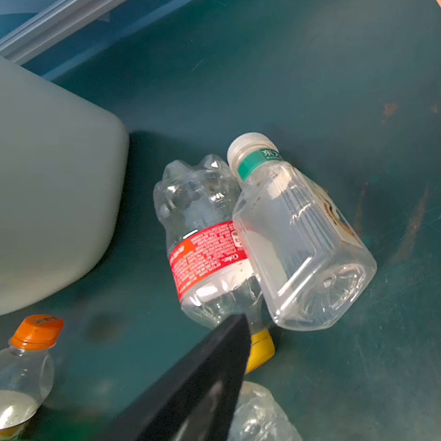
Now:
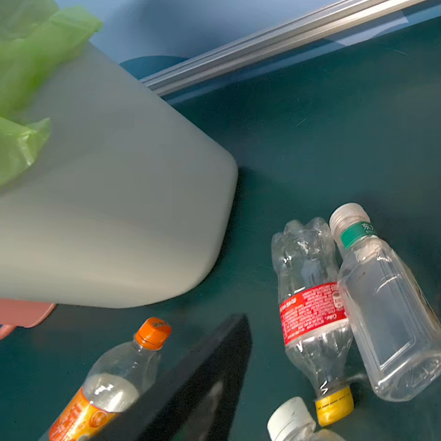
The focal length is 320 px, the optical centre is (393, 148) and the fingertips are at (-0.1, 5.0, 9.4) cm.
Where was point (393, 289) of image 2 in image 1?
[290, 205]
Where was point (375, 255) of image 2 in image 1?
[273, 177]
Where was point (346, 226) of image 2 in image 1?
[244, 157]
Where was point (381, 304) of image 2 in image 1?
[278, 226]
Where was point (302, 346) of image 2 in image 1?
[197, 298]
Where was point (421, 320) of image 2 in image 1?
[326, 232]
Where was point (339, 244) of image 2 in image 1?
[239, 179]
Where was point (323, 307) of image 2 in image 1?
[219, 249]
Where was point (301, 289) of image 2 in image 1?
[189, 235]
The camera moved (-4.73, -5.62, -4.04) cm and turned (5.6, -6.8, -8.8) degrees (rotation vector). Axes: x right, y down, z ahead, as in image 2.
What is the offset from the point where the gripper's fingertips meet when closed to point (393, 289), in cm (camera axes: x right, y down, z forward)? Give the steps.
Same point in image 1: (290, 205)
Lens distortion: small
Corrected for the turn = (290, 205) rotated by (-5.6, 6.8, 8.8) degrees = (319, 222)
Disparity in x = 319 - 393 = -74 px
Pixels from centre = 319 - 393 = -74 px
Depth = (focal length * move right - pixels from centre * move ahead) / disparity = (320 * (-4.73) - (-74) * (-4.04)) / (-74) = (-1513.6 - 298.96) / (-74) = -1812.56 / (-74) = 24.5 cm
Right of the camera ~ 0.0 cm
Down from the camera ~ 10.2 cm
Offset = (right, down, depth) - fingertips = (0.0, 10.2, 24.5) - (-0.1, 5.0, 9.4) = (0.1, 5.2, 15.1) cm
Between the fingers? no
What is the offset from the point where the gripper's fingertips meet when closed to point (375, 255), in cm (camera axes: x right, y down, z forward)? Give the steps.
Same point in image 1: (273, 177)
Lens distortion: small
Corrected for the turn = (273, 177) rotated by (-5.6, 6.8, 8.8) degrees = (308, 192)
Disparity in x = 308 - 375 = -67 px
Pixels from centre = 308 - 393 = -85 px
Depth = (focal length * move right - pixels from centre * move ahead) / disparity = (320 * (-4.73) - (-85) * (-4.04)) / (-67) = (-1513.6 - 343.4) / (-67) = -1857 / (-67) = 27.7 cm
Right of the camera ~ -1.6 cm
Down from the camera ~ 8.7 cm
Offset = (right, down, depth) - fingertips = (-1.6, 8.7, 27.7) - (-0.1, 5.0, 9.4) = (-1.5, 3.7, 18.3) cm
Between the fingers? no
